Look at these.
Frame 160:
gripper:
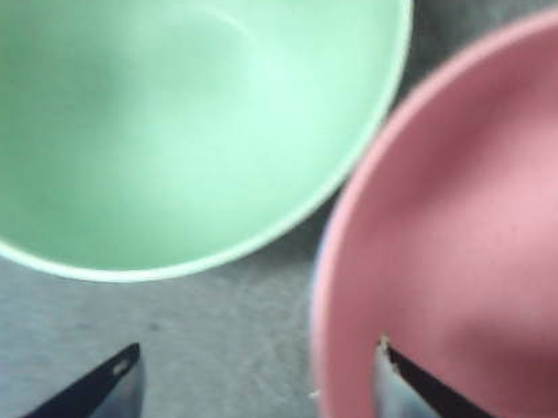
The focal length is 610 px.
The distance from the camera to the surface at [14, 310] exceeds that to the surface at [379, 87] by 6 cm.
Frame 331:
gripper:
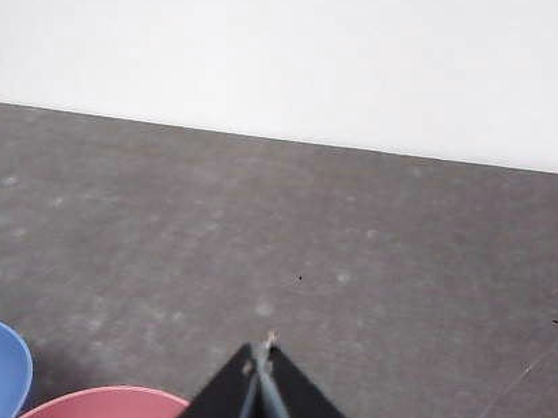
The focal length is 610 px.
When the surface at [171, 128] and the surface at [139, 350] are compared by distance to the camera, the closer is the surface at [139, 350].
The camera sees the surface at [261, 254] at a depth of 61 cm.
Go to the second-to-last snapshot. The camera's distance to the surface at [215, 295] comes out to 22 cm.
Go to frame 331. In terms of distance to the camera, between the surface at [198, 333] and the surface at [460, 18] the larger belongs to the surface at [460, 18].
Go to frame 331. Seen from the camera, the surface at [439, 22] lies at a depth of 72 cm.
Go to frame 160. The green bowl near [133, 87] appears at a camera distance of 23 cm.
